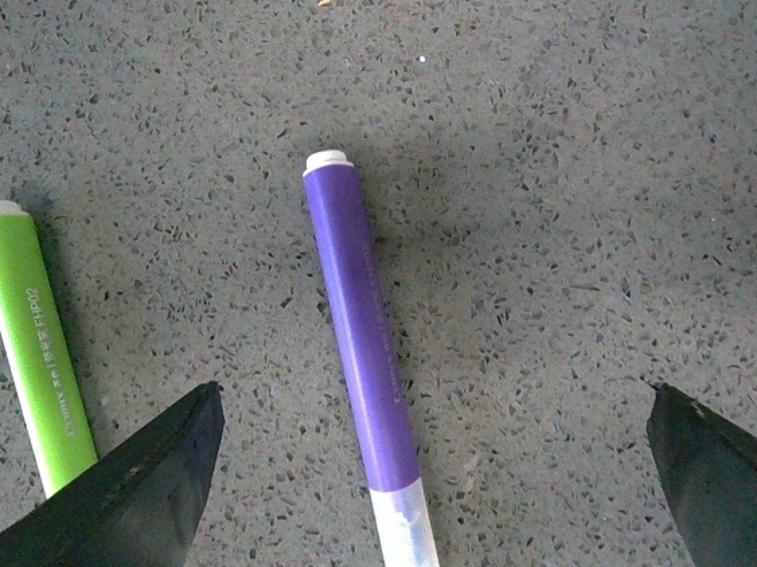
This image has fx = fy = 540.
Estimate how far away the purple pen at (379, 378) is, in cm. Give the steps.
Real size ≈ 1.5 cm
Opposite edges: (347, 386), (398, 375)
Size in pixels = √((398 − 347)² + (386 − 375)²) = 52 px
Distance from the camera = focal length × real size / size in pixels = 540 × 1.5 / 52 = 15.6 cm
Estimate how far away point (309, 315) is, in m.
0.161
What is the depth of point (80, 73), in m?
0.172
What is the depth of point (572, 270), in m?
0.154
